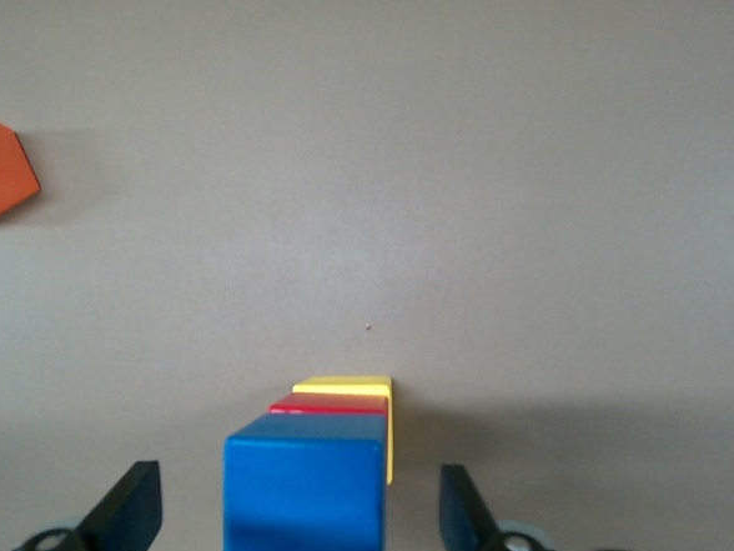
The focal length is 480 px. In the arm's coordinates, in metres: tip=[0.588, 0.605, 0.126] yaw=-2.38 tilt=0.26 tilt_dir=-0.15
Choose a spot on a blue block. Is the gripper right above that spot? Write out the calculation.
Blue block: at (305, 475)
Spot straight below the gripper: (305, 477)
Error right in the picture ~ 0.006 m
Error up in the picture ~ 0.008 m
Picture right, in the arm's axes = (cos(yaw), sin(yaw)) = (cos(-2.38), sin(-2.38)) = (-0.724, -0.690)
Picture up, in the arm's axes = (-sin(yaw), cos(yaw)) = (0.690, -0.724)
Move = error right * picture right + error up * picture up = 0.006 * (-0.724, -0.690) + 0.008 * (0.690, -0.724) = (0.001, -0.010) m
Goal = tip + move = (0.588, 0.605) + (0.001, -0.010) = (0.589, 0.595) m
Length of the move = sqrt(0.001**2 + (-0.010)**2) = 0.010 m
Lined up (within 0.02 m)? 0.010 < 0.02, so yes
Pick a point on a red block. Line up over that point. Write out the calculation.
Red block: at (297, 402)
Spot straight below the gripper: (305, 477)
Error right in the picture ~ -0.011 m
Error up in the picture ~ 0.022 m
Picture right, in the arm's axes = (cos(yaw), sin(yaw)) = (cos(-2.38), sin(-2.38)) = (-0.724, -0.690)
Picture up, in the arm's axes = (-sin(yaw), cos(yaw)) = (0.690, -0.724)
Move = error right * picture right + error up * picture up = -0.011 * (-0.724, -0.690) + 0.022 * (0.690, -0.724) = (0.023, -0.008) m
Goal = tip + move = (0.588, 0.605) + (0.023, -0.008) = (0.611, 0.597) m
Length of the move = sqrt(0.023**2 + (-0.008)**2) = 0.024 m
Lined up before moving (within 0.02 m)? 0.024 >= 0.02, so no
